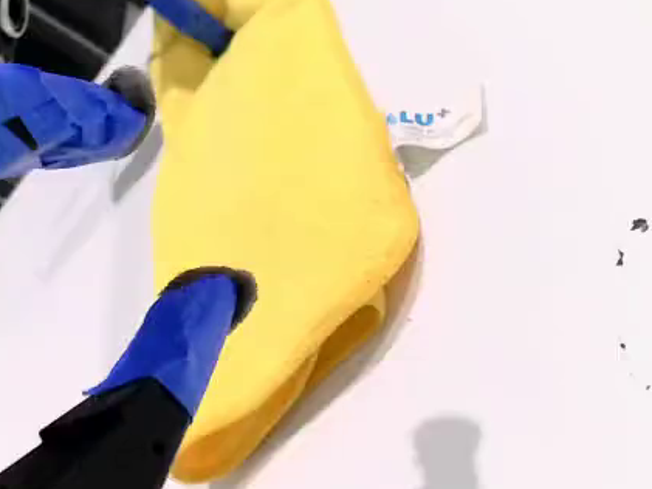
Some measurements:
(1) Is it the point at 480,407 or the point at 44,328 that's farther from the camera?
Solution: the point at 44,328
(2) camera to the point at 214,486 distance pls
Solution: roughly 221 millimeters
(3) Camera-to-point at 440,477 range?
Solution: roughly 162 millimeters
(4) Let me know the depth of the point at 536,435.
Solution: roughly 149 millimeters
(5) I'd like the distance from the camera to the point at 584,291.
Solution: roughly 153 millimeters
